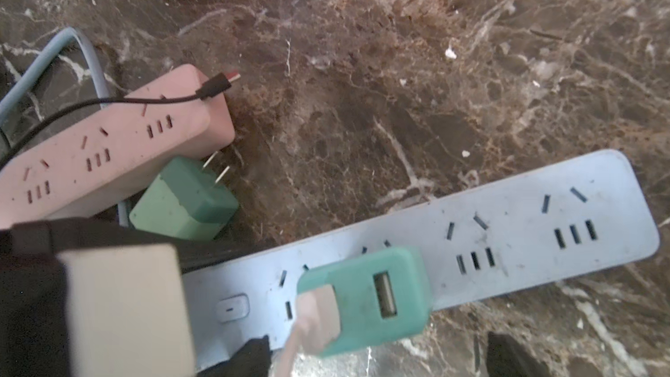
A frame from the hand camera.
<question>Okay so which is closer to the fingers, the teal charger at (381, 287) or the pale power strip at (87, 168)? Tell me briefly.</question>
<answer>The nearer one: the teal charger.</answer>
